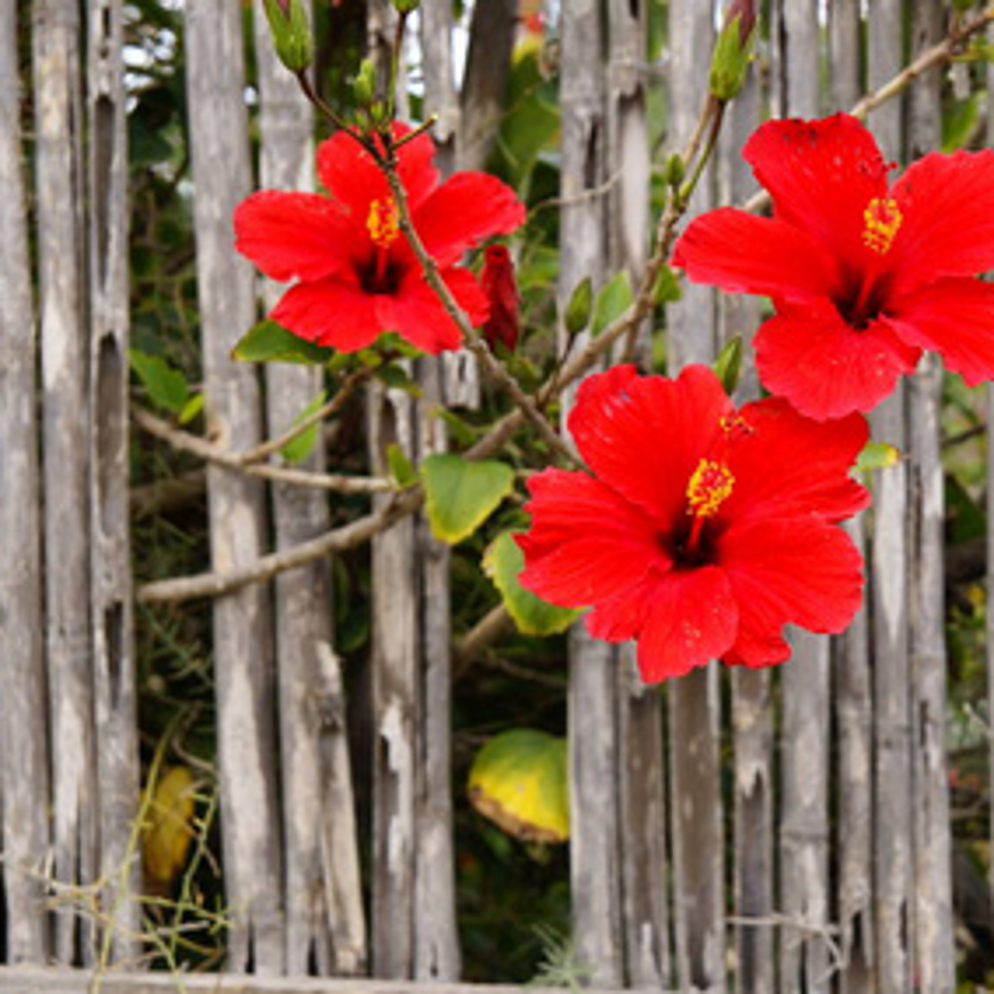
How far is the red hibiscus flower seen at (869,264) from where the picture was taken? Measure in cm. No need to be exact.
80 cm
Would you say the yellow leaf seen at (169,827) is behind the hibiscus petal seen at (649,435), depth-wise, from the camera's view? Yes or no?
Yes
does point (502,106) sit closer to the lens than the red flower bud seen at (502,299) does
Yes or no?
No
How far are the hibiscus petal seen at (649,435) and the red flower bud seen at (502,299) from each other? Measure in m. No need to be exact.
0.10 m
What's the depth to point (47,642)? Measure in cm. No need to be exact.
108 cm
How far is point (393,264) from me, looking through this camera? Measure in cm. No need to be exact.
91 cm
